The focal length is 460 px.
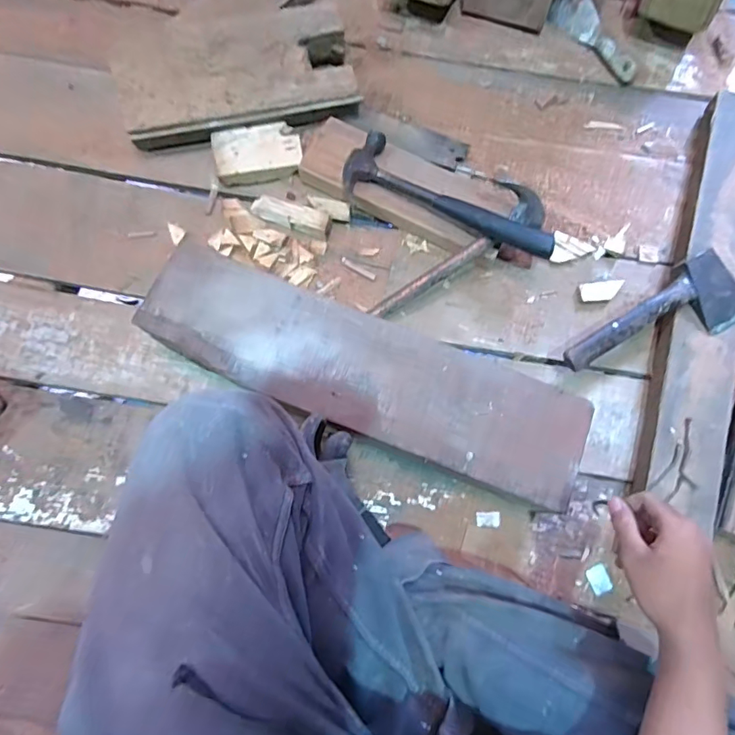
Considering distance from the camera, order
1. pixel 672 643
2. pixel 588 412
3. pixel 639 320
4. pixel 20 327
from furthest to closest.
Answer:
pixel 20 327 > pixel 639 320 > pixel 588 412 > pixel 672 643

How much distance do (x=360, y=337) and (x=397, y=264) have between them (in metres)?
0.19

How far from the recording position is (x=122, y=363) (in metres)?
0.69

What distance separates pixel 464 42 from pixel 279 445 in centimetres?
81.6

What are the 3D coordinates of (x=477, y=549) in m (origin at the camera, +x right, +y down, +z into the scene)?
(0.148, 0.245, 0.587)

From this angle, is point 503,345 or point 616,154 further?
point 616,154

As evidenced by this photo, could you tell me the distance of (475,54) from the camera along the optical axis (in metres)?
0.84

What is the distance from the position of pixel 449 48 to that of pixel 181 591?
3.019 feet

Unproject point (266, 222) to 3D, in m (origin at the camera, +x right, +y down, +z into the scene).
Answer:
(-0.151, -0.215, 0.747)

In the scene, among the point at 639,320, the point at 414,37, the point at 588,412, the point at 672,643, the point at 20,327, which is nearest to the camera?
the point at 672,643

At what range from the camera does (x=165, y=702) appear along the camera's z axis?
312 mm

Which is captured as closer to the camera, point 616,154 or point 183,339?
point 183,339

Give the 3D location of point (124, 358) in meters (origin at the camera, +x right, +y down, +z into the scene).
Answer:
(-0.345, -0.007, 0.696)

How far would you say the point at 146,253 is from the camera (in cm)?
75.0

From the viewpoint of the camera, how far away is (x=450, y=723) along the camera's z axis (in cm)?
42.8

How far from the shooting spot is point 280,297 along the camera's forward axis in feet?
1.98

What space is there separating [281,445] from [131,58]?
66.4 cm

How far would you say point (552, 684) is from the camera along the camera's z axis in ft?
1.26

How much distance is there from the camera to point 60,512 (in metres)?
0.63

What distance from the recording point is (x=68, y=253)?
73.8 centimetres

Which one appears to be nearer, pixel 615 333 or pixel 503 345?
pixel 615 333

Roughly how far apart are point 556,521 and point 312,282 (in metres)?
0.49

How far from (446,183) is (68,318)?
1.941 ft
